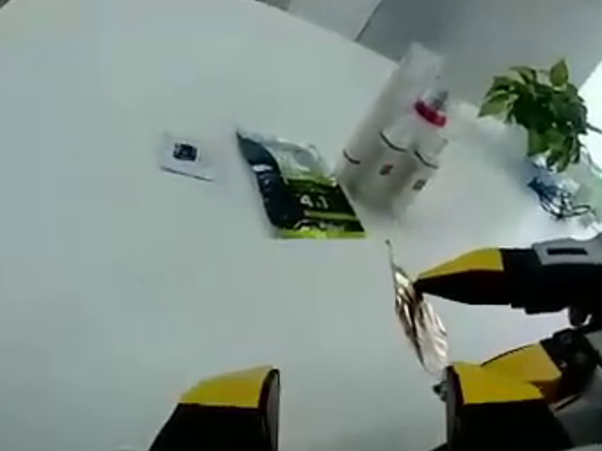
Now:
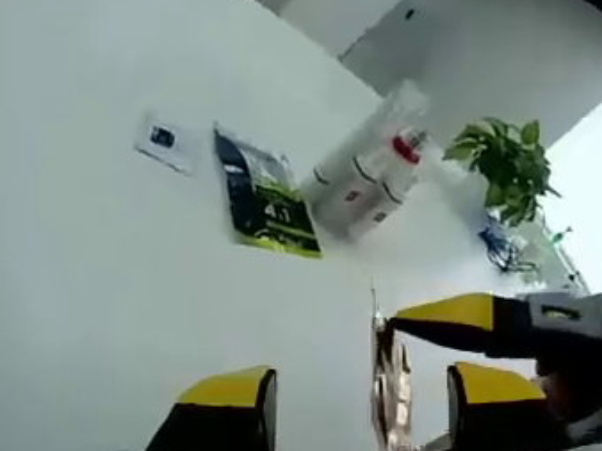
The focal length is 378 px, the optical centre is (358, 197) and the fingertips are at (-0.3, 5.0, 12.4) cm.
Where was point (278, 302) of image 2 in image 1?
[326, 289]
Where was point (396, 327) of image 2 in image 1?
[423, 290]
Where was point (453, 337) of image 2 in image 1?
[476, 291]
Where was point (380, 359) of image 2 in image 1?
[414, 325]
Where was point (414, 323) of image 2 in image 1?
[437, 281]
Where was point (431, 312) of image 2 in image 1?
[448, 269]
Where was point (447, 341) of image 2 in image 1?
[471, 297]
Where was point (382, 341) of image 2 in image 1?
[413, 307]
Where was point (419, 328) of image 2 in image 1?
[443, 287]
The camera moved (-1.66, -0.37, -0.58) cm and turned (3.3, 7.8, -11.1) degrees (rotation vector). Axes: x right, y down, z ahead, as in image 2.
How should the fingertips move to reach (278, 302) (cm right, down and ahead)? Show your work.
Match in image 1: (326, 289)
Lens distortion: too large to triangulate
Depth ≈ 30.2 cm
Right of the camera ≈ -6.6 cm
Down from the camera ≈ 8.7 cm
From the fingertips = (right, down, depth) − fingertips = (-6.6, 8.7, 30.2) − (-0.3, 5.0, 12.4) = (-6.3, 3.7, 17.8) cm
Would the fingertips close on that exact spot? no
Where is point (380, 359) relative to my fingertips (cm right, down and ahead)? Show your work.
Match in image 1: (414, 325)
Lens distortion: small
Corrected for the turn = (414, 325) rotated by (-3.3, -7.8, 11.1) degrees = (335, 352)
Shift in x = 335 − 380 = -45 px
Pixels from centre = 335 − 358 = -23 px
Depth = (focal length × move right − pixels from centre × move ahead) ÷ shift = (378 × (-1.66) − (-23) × (-0.58)) ÷ (-45) = (-627.48 − 13.34) ÷ (-45) = -640.82 ÷ (-45) = 14.2 cm
Right of the camera ≈ 0.9 cm
Down from the camera ≈ 6.5 cm
From the fingertips = (right, down, depth) − fingertips = (0.9, 6.5, 14.2) − (-0.3, 5.0, 12.4) = (1.2, 1.5, 1.8) cm
Would the fingertips close on that exact spot? no
